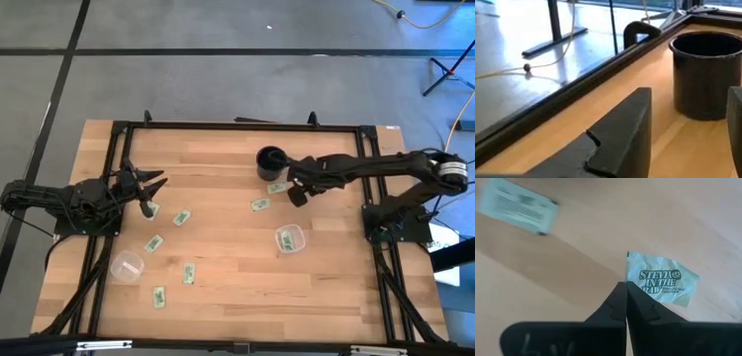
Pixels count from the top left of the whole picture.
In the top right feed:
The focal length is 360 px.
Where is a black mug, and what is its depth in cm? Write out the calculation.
Location: (707, 73)
Opposite edges: (673, 75), (741, 75)
Apparent span = 741 - 673 = 68 px
Physical span ≈ 8.4 cm
Distance from the camera = focal length * physical span / apparent span = 360 * 8.4 / 68 = 44.5 cm
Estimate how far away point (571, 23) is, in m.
3.357
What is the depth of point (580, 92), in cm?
53.3
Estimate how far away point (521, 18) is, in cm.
374.7
